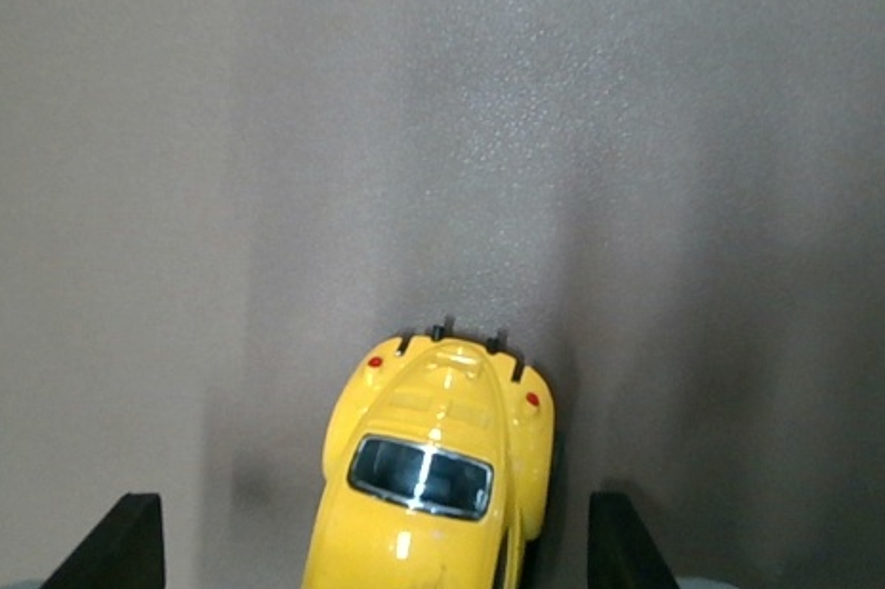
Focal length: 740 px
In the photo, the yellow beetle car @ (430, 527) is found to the right of the gripper.
